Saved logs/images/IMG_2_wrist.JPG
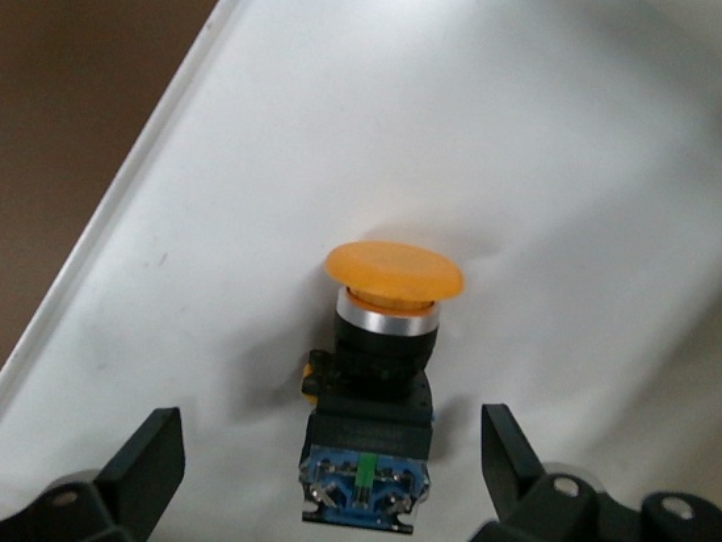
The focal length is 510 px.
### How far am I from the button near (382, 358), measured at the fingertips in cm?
4.3

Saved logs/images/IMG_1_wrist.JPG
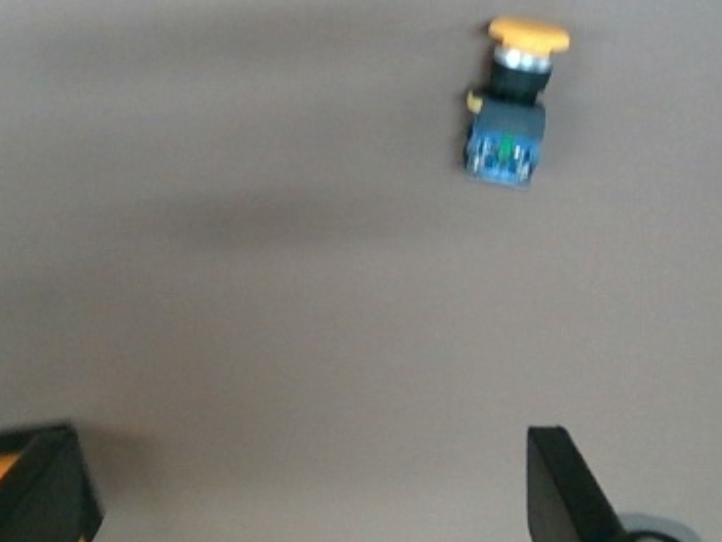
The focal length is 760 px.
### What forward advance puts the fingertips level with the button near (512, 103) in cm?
22.3

